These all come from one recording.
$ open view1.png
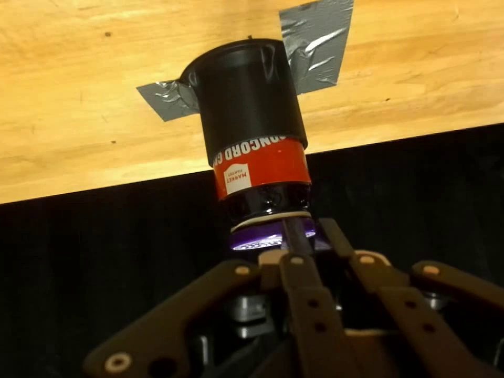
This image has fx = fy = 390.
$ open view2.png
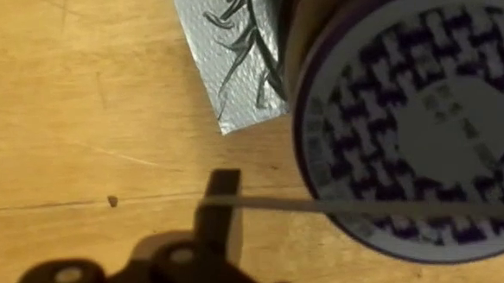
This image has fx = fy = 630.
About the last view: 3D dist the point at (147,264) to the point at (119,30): 16.2 centimeters
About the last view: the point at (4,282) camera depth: 32.7 centimeters
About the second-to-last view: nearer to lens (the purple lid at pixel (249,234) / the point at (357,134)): the purple lid at pixel (249,234)
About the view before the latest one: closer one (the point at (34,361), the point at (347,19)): the point at (347,19)
